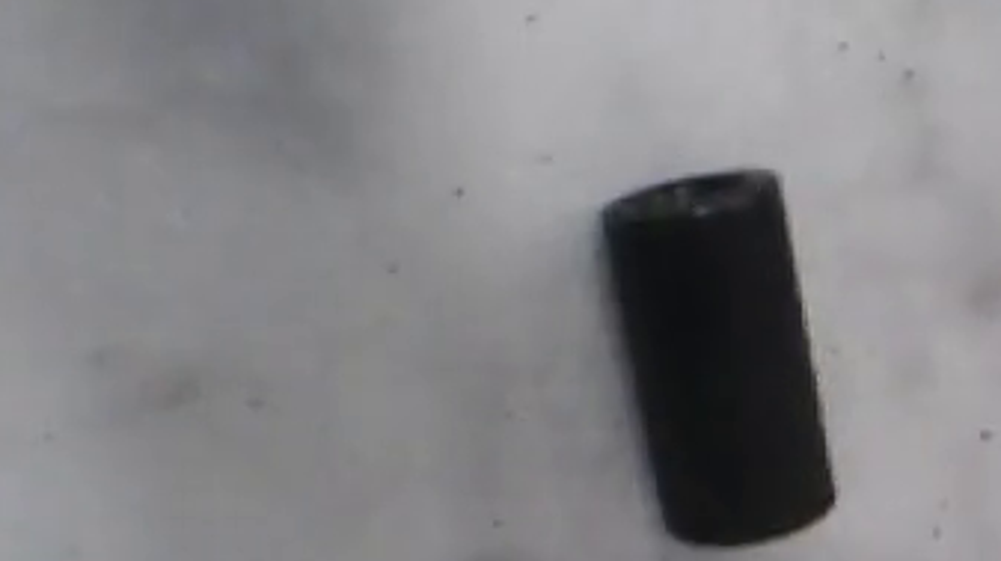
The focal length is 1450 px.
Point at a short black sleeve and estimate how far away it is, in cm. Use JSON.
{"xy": [714, 351], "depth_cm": 13.9}
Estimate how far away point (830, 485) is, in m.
0.151
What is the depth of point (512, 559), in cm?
15.5
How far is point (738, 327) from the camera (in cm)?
14.0
